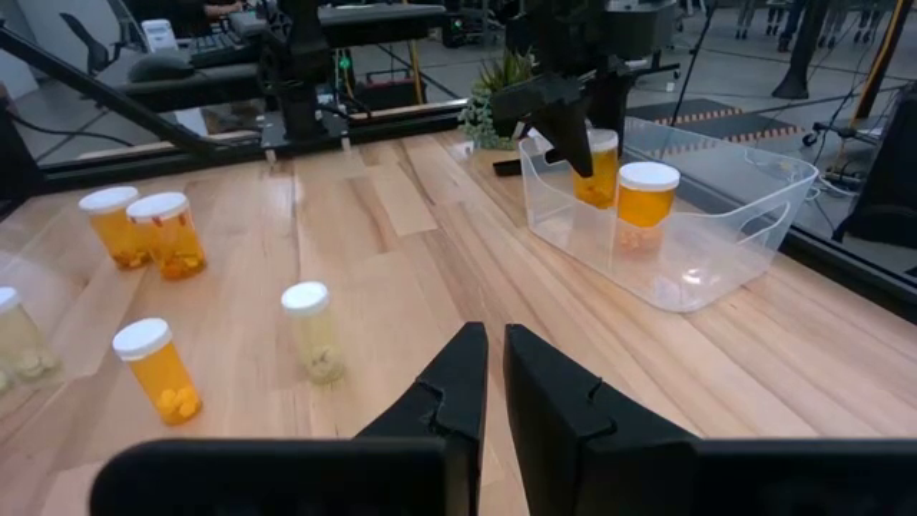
If I tell someone standing where the camera is to look left of the white cap at <145, 337> to find the small pale bottle at <307, 298>, is that correct advice?
=> No
Is the list [the small pale bottle at <307, 298>, the white cap at <145, 337>] already sorted by image x from smallest to largest, with x growing rightward?
=> No
